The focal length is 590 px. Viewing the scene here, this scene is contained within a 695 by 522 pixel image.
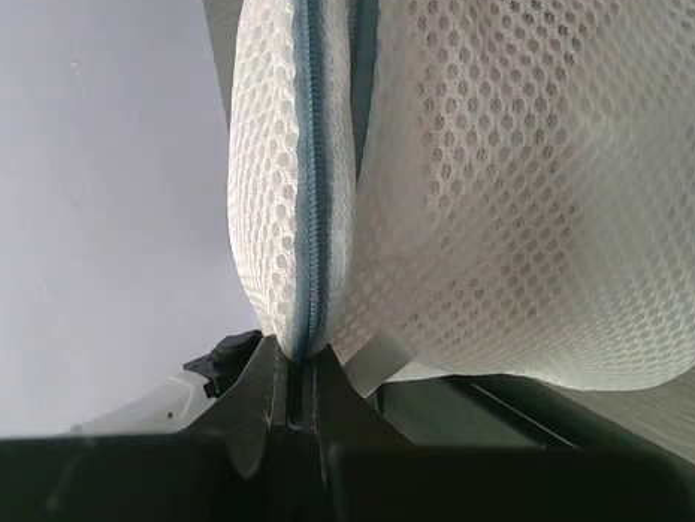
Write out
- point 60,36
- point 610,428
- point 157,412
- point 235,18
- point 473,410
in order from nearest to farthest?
point 610,428 → point 473,410 → point 157,412 → point 235,18 → point 60,36

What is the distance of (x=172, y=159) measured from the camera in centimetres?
77.3

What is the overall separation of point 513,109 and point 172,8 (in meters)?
0.722

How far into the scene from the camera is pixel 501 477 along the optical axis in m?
0.034

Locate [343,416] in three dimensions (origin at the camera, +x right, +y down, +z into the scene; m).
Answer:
(-0.001, 0.024, 0.090)

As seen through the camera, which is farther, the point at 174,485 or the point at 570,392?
the point at 570,392

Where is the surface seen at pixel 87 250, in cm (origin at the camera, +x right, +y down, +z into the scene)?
(-34.4, -1.4, 75.4)

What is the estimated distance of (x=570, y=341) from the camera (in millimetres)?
159

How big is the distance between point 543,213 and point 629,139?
0.026m

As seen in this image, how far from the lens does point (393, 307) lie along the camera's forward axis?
0.440 feet

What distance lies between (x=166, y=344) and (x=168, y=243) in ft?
0.486

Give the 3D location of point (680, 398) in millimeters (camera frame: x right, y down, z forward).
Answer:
(133, 55, 239)

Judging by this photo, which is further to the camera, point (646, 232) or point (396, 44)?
point (646, 232)

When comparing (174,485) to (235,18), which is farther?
(235,18)

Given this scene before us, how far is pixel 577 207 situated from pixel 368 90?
59mm

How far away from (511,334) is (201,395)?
1.260 feet

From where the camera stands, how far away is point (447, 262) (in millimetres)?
135

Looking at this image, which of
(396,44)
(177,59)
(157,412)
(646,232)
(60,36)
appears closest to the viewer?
(396,44)

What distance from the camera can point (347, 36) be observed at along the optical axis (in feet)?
0.362

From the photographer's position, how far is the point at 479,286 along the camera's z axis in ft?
0.464

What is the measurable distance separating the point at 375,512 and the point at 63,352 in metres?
0.838

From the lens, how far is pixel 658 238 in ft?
0.484

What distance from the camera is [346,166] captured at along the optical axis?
0.111 m
